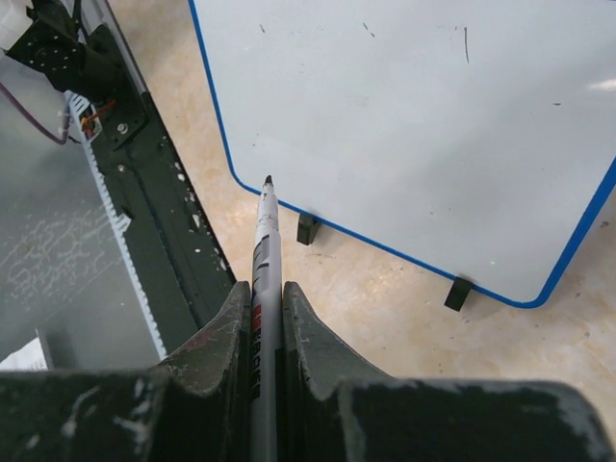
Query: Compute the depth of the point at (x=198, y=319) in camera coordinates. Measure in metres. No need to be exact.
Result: 0.46 m.
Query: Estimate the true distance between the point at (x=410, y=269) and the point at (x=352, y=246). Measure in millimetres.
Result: 58 mm.
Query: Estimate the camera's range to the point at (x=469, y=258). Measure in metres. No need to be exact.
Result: 0.31 m.
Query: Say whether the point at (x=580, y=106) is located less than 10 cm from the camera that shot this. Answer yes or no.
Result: No.
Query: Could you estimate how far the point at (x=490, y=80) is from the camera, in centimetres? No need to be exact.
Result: 22 cm.
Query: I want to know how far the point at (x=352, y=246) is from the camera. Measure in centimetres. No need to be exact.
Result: 40 cm.
